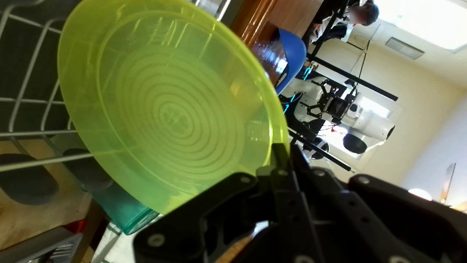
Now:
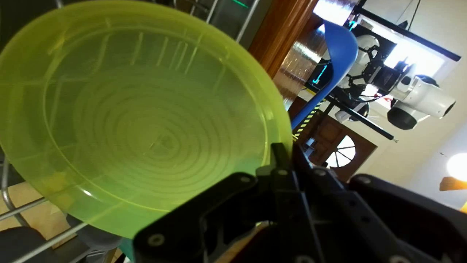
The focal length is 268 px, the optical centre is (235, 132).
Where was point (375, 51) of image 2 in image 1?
[327, 85]
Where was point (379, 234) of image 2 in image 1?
on the gripper
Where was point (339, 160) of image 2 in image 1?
hidden
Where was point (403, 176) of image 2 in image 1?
hidden
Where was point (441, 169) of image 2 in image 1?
hidden
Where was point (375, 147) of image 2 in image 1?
hidden
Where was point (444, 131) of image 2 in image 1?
[397, 172]
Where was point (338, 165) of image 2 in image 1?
hidden
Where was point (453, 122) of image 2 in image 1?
[403, 163]
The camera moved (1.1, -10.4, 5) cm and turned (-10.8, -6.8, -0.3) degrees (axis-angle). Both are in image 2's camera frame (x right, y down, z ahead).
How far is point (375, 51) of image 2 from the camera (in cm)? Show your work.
Same point in image 1: (327, 85)
Lens distortion: small
With the camera's turn undone = (327, 85) rotated by (10.8, 6.8, 0.3) degrees = (371, 27)
Shift in y = 27 − 51 = -24 px
Pixels from centre = 27 − 132 = -105 px
Depth = (focal length × move down − pixels from centre × move ahead) / shift = (268 × (-10.4) − (-105) × 5) / (-24) = (-2787.2 − (-525)) / (-24) = -2262.2 / (-24) = 94.3 cm
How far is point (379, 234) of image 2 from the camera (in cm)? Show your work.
Same point in image 1: it moves with the camera, so can't triangulate
Estimated depth ≈ 7.9 cm
